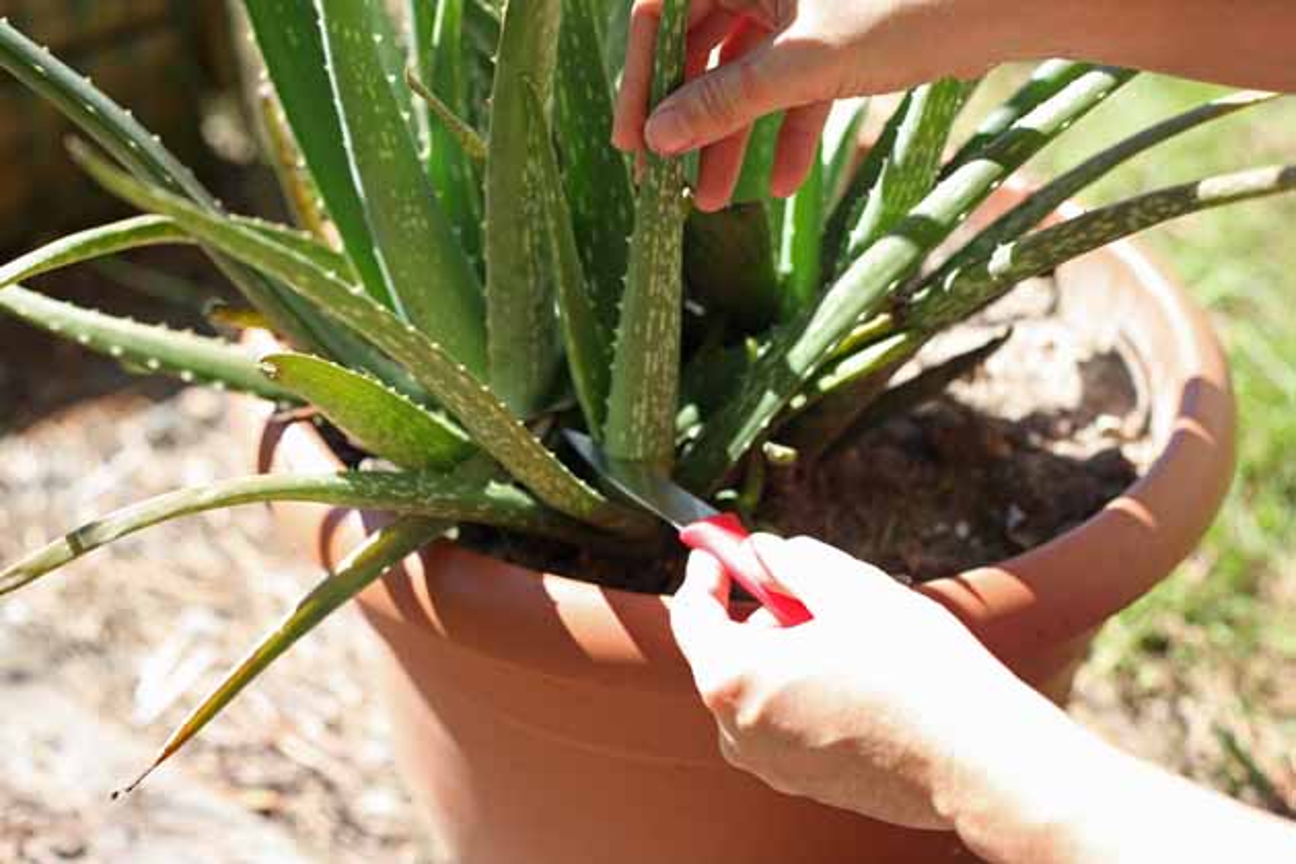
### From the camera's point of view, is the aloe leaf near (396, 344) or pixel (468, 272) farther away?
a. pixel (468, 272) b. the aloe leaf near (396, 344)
a

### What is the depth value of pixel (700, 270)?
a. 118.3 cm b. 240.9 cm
a

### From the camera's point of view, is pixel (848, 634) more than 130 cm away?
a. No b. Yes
a

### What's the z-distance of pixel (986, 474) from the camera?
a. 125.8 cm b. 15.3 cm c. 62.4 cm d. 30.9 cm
a

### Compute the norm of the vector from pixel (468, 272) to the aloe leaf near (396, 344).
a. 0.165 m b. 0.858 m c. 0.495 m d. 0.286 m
a

